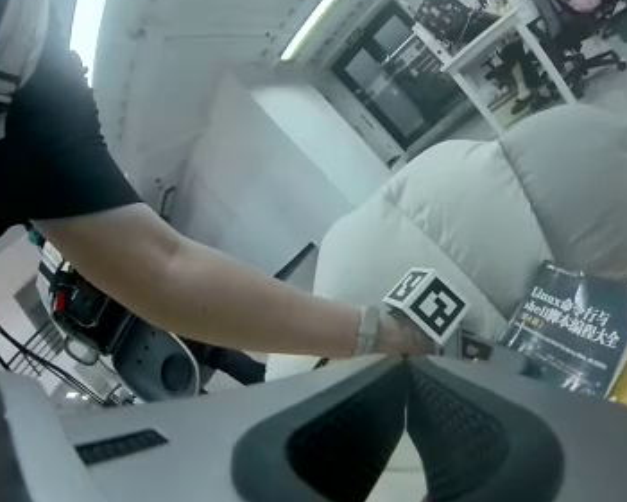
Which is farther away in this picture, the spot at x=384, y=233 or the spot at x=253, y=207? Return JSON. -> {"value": "spot at x=253, y=207"}
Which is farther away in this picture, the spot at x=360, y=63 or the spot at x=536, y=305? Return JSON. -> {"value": "spot at x=360, y=63"}
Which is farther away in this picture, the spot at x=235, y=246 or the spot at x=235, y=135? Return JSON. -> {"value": "spot at x=235, y=246"}
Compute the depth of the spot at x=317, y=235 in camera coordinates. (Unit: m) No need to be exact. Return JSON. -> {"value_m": 4.1}
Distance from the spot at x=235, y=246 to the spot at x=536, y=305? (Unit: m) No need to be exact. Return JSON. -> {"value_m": 5.2}
